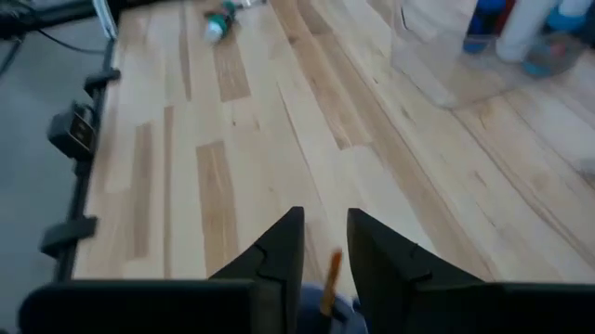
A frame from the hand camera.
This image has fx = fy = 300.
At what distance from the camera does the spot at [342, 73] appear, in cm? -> 46.4 centimetres
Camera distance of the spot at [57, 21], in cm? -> 66.7 centimetres
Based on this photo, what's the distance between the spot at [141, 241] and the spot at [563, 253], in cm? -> 42.1 centimetres
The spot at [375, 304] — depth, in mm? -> 78 millimetres
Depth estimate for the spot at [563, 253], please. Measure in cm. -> 27.6 centimetres
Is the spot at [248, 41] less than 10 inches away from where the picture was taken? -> No
